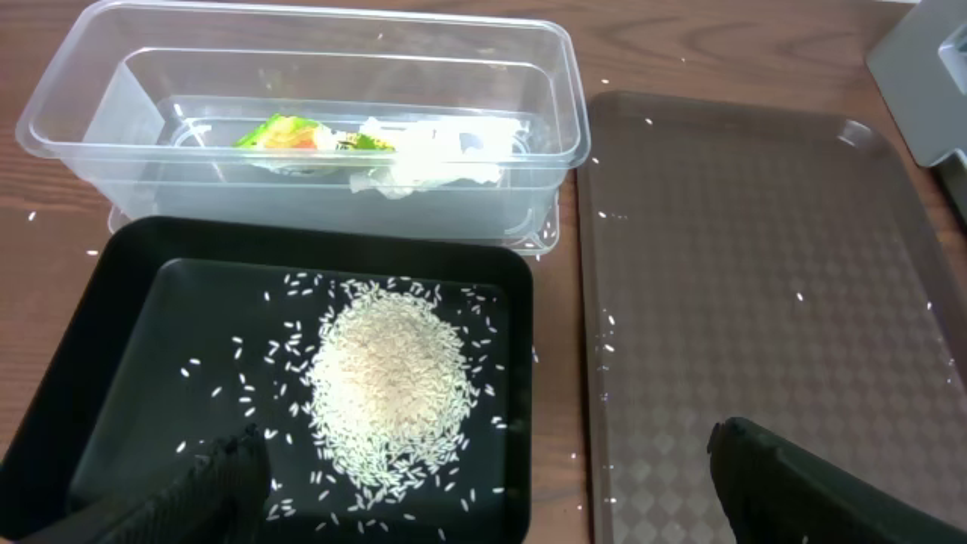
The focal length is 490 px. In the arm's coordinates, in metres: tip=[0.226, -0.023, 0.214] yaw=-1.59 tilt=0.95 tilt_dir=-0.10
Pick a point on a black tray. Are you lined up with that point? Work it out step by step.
Black tray: at (186, 272)
Where the gripper would land if it went straight down: (443, 506)
Offset right in the picture ≈ -0.188 m
Offset up in the picture ≈ 0.146 m
Picture right, in the arm's axes = (cos(yaw), sin(yaw)) = (cos(-1.59), sin(-1.59)) = (-0.019, -1.000)
Picture up, in the arm's axes = (-sin(yaw), cos(yaw)) = (1.000, -0.019)
Move = offset right × picture right + offset up × picture up = -0.188 × (-0.019, -1.000) + 0.146 × (1.000, -0.019) = (0.150, 0.185) m
Goal = tip + move = (0.226, -0.023) + (0.150, 0.185) = (0.376, 0.162) m
Length of the move = √(0.150² + 0.185²) = 0.238 m
Lined up (within 0.02 m)? 0.238 ≥ 0.02, so no
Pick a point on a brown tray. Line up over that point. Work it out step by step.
Brown tray: at (771, 284)
Where the gripper would land if it went straight down: (443, 506)
Offset right in the picture ≈ 0.250 m
Offset up in the picture ≈ 0.159 m
Picture right, in the arm's axes = (cos(yaw), sin(yaw)) = (cos(-1.59), sin(-1.59)) = (-0.019, -1.000)
Picture up, in the arm's axes = (-sin(yaw), cos(yaw)) = (1.000, -0.019)
Move = offset right × picture right + offset up × picture up = 0.250 × (-0.019, -1.000) + 0.159 × (1.000, -0.019) = (0.154, -0.253) m
Goal = tip + move = (0.226, -0.023) + (0.154, -0.253) = (0.380, -0.276) m
Length of the move = √(0.154² + (-0.253)²) = 0.296 m
Lined up before the move (within 0.02 m)? 0.296 ≥ 0.02, so no
